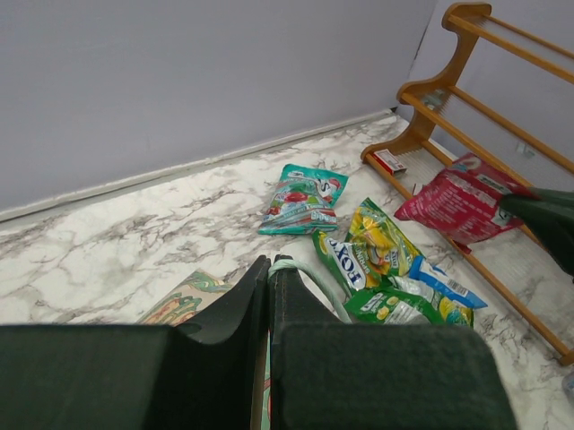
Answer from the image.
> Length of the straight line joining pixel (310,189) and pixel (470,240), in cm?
Around 33.4 centimetres.
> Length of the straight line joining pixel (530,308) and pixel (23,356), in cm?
Around 67.3 centimetres.
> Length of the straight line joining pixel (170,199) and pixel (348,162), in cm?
Around 37.0 centimetres.
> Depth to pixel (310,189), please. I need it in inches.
It's roughly 23.6 inches from the lens.
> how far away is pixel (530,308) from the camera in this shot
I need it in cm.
The camera is 55.3 centimetres from pixel (530,308).
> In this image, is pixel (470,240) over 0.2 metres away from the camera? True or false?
True
